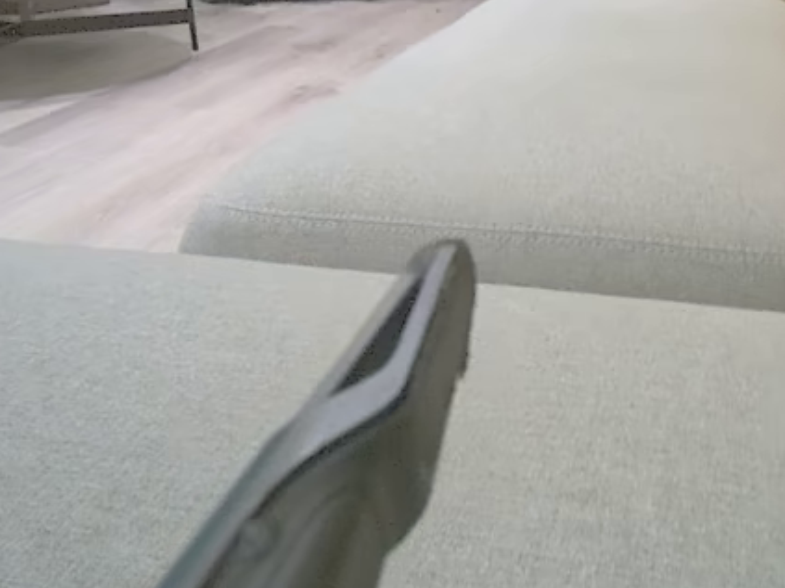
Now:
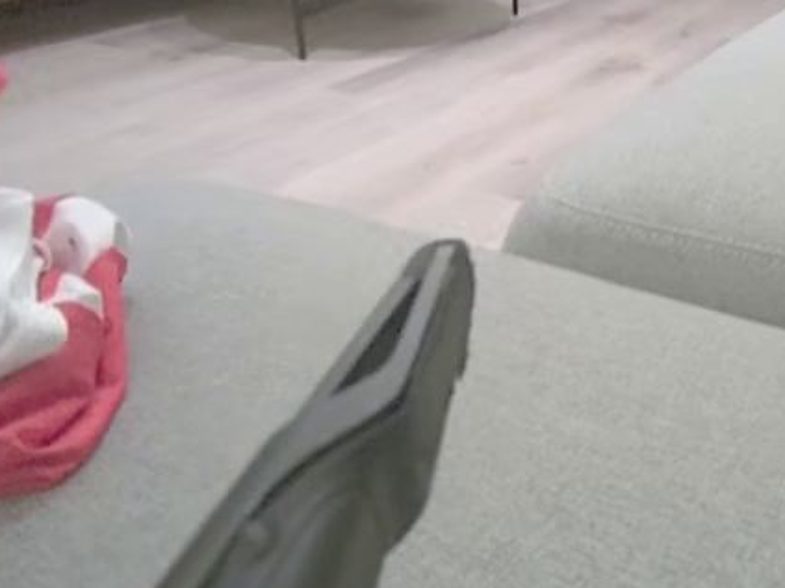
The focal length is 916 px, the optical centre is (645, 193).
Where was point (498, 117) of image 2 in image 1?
[183, 154]
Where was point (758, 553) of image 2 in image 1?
hidden
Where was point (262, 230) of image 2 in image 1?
out of view
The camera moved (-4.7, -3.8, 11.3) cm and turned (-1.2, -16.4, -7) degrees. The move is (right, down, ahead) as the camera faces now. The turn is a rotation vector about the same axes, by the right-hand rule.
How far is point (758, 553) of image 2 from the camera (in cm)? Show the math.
Match in image 1: hidden, so can't triangulate
Depth by eye ≈ 28.4 cm
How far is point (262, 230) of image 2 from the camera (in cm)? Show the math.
Match in image 1: out of view, so can't triangulate
Depth by eye ≈ 51.4 cm
